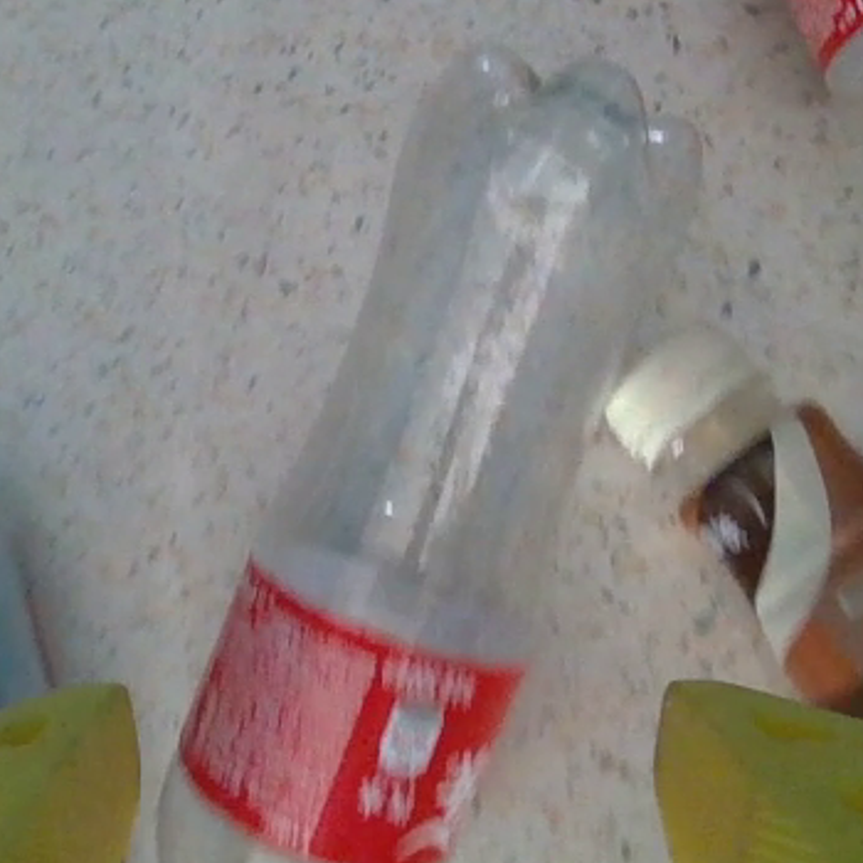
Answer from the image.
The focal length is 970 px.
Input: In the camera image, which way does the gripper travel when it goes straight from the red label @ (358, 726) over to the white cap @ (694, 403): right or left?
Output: Right
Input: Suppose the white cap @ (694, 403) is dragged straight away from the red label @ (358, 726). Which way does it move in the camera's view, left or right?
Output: Right
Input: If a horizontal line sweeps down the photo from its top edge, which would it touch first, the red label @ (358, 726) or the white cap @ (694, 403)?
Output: The white cap
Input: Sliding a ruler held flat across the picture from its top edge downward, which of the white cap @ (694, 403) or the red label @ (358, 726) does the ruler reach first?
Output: The white cap
